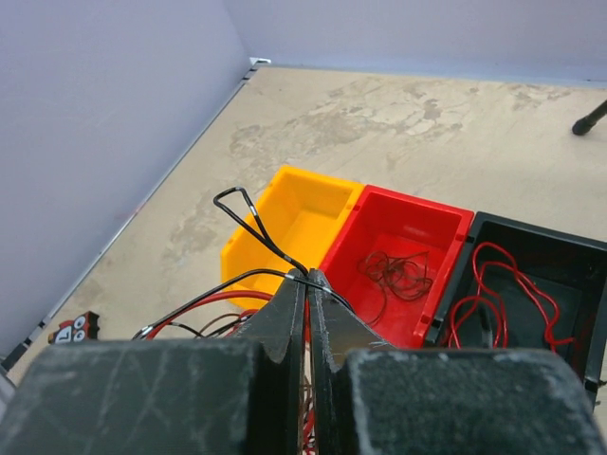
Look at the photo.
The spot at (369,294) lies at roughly 43.1 centimeters from the camera.
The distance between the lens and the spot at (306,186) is 47.3 centimeters.
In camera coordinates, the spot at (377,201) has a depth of 42.0 centimeters.
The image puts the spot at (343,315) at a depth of 9.5 centimeters.
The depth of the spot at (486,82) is 56.6 centimeters.
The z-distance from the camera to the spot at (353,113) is 61.7 centimeters.
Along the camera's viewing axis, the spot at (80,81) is 57.0 centimeters out.
